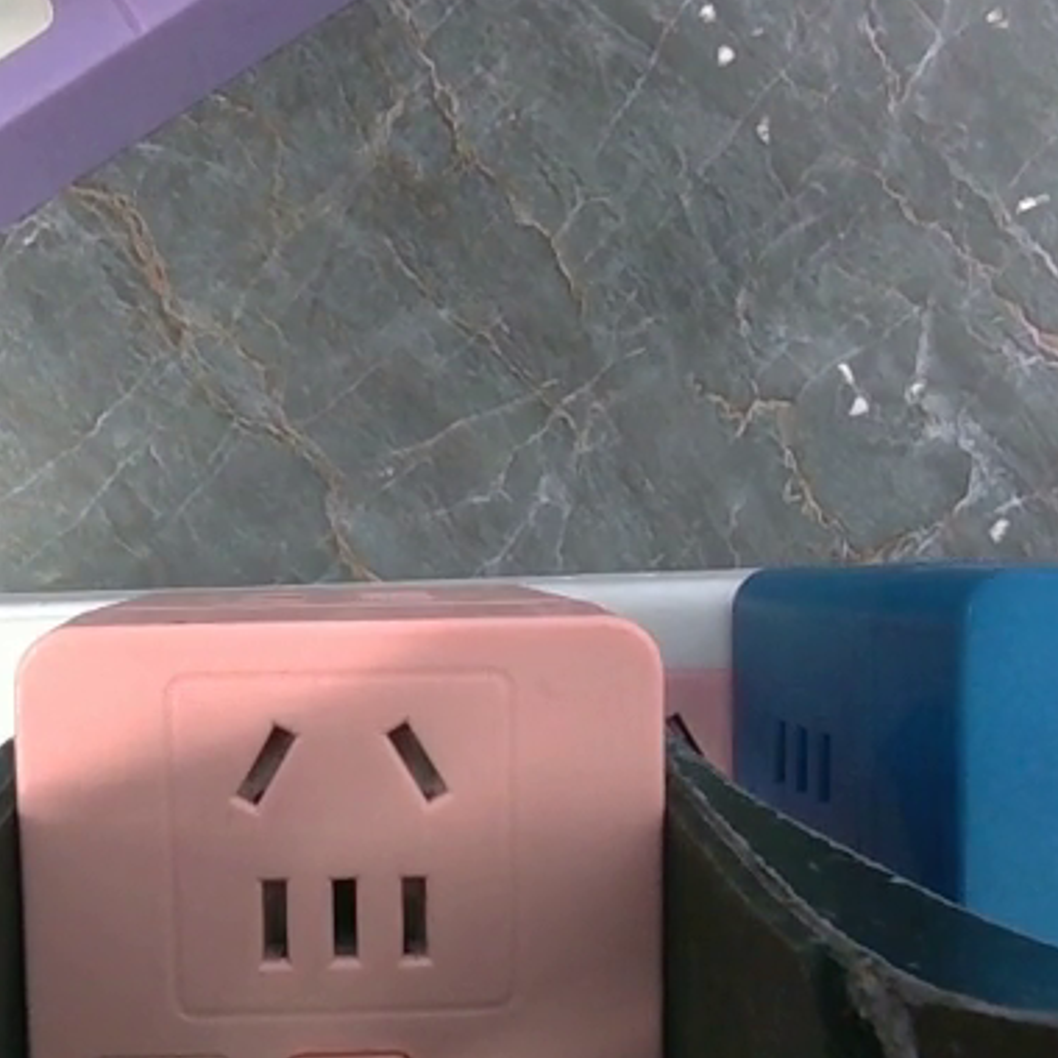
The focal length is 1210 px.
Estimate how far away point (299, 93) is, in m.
0.192
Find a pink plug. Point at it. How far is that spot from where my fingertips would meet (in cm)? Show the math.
Where the fingertips would meet: pixel (351, 741), depth ≈ 15.0 cm
Pink plug: pixel (341, 775), depth ≈ 10.8 cm
Forward = object depth − fingertip depth = 10.8 − 15.0 = -4.2 cm
Right of the fingertips ≈ 0.0 cm
Down from the fingertips ≈ -0.2 cm
Distance = √(forward² + right² + down²) = √((-4.2)² + 0.0² + (-0.2)²) = 4.2 cm
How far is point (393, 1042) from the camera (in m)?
0.108
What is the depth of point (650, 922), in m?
0.109
